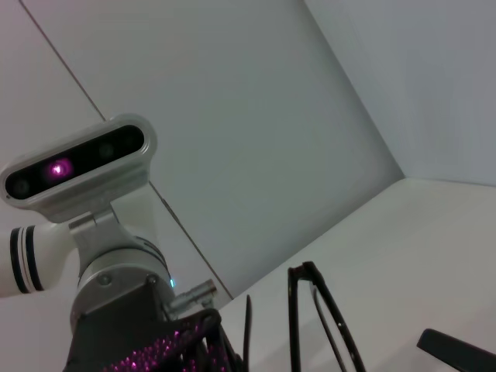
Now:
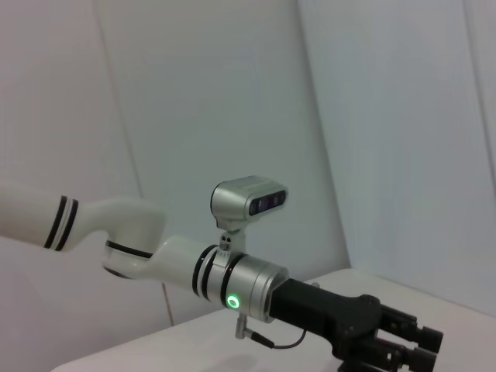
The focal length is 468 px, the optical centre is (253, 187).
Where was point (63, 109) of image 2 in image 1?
[30, 124]
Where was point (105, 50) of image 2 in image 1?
[48, 40]
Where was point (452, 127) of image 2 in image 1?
out of view
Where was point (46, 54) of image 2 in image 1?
out of view
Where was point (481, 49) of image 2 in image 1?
out of view
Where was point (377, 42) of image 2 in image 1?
out of view
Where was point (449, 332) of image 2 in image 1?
out of view
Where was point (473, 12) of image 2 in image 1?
out of view
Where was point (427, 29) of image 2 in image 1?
out of view
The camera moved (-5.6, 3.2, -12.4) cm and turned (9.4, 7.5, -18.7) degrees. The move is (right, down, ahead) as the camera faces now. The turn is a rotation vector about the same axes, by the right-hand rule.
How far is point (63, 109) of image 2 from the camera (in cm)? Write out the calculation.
Same point in image 1: (30, 124)
Lens distortion: small
With the camera's turn undone = (30, 124) rotated by (-9.4, -7.5, 18.7) degrees = (-22, 117)
Parallax in x = -22 − 63 = -85 px
Pixels from centre = -22 − 253 = -275 px
Depth = (focal length × move right − pixels from centre × move ahead) / parallax = (468 × (-5.6) − (-275) × (-12.4)) / (-85) = (-2620.8 − 3410) / (-85) = -6030.8 / (-85) = 71.0 cm
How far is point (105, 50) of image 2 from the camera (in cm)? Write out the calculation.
Same point in image 1: (48, 40)
Lens distortion: small
With the camera's turn undone = (48, 40) rotated by (-9.4, -7.5, 18.7) degrees = (32, 46)
Parallax in x = 32 − 105 = -73 px
Pixels from centre = 32 − 253 = -221 px
Depth = (focal length × move right − pixels from centre × move ahead) / parallax = (468 × (-5.6) − (-221) × (-12.4)) / (-73) = (-2620.8 − 2740.4) / (-73) = -5361.2 / (-73) = 73.4 cm
